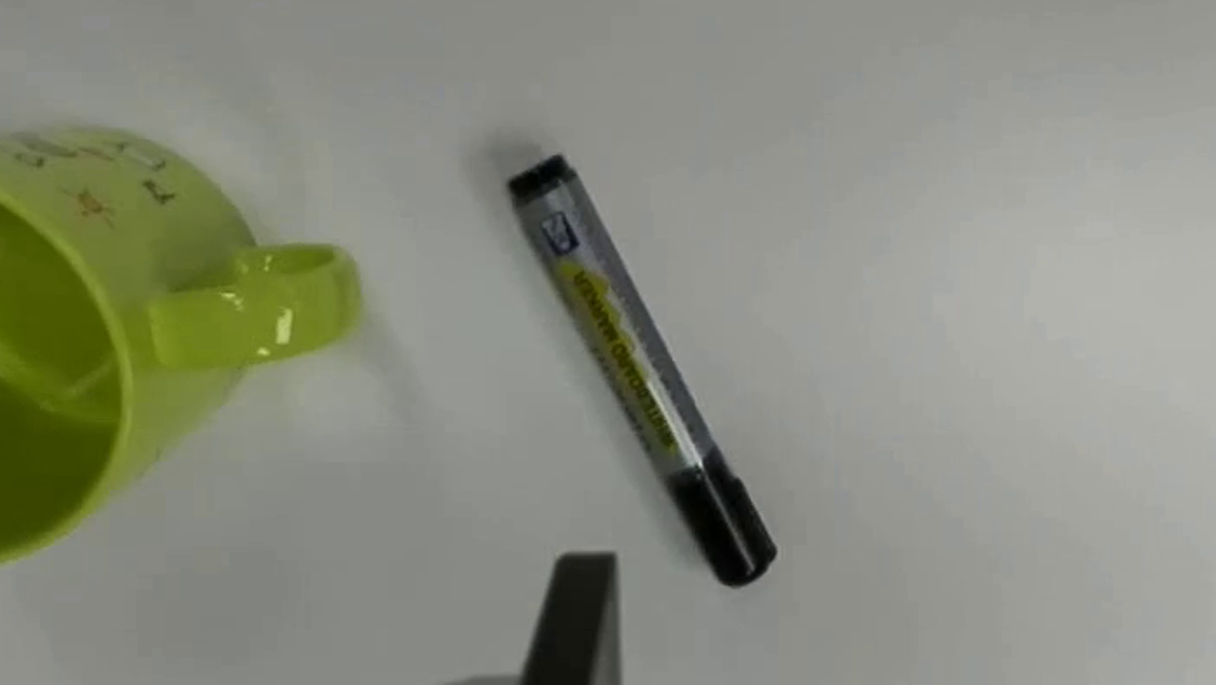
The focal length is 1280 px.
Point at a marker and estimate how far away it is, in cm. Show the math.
Pixel: (556, 210)
Edge pixels: (532, 168), (752, 580)
Size in the image = sqrt((752 - 532)**2 + (580 - 168)**2) = 467 px
Physical size ~ 12.7 cm
Depth = focal length * physical size / size in the image = 1280 * 12.7 / 467 = 34.8 cm
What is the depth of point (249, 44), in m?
0.328
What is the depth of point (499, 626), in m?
0.380
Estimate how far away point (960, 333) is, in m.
0.359
